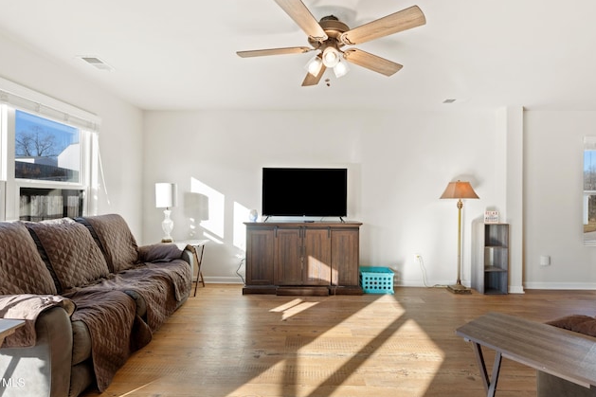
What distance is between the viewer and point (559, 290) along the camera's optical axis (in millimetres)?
4215

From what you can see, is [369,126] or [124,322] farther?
[369,126]

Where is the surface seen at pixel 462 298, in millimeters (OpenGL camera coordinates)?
(2042, -1245, -3818)

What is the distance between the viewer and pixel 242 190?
4421 mm

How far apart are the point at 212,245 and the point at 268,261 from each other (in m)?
0.99

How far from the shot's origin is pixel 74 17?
2152 millimetres

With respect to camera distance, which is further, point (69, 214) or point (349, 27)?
point (69, 214)

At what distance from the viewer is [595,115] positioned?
169 inches

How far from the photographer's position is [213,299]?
3678 millimetres

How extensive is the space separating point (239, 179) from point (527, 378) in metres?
3.67

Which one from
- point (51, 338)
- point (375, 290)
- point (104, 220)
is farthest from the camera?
point (375, 290)

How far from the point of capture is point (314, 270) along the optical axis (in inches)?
155

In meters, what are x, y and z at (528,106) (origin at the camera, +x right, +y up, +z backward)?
(3.05, 1.22, -4.08)

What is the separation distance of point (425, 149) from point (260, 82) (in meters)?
2.54

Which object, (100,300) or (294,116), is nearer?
(100,300)

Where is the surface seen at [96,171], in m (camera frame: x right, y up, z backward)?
(-2.33, 0.32, -3.56)

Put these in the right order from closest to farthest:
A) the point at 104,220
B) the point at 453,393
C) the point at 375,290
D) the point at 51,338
the point at 51,338
the point at 453,393
the point at 104,220
the point at 375,290

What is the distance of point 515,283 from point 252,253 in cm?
353

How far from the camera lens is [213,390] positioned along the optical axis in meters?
1.96

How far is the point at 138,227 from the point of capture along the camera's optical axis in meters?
4.41

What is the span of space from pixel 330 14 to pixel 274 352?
2501mm

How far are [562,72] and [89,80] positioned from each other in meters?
4.82

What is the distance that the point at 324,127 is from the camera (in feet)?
14.5
